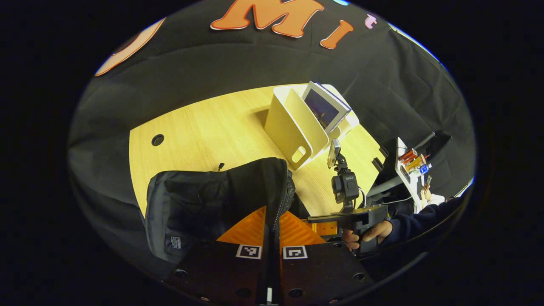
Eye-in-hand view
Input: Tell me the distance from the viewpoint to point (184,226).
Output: 23.8 cm
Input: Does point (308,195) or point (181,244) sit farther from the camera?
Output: Point (308,195)
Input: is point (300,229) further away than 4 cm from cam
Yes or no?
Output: Yes
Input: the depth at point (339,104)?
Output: 34.1 cm
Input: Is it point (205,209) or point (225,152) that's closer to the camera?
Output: Point (205,209)
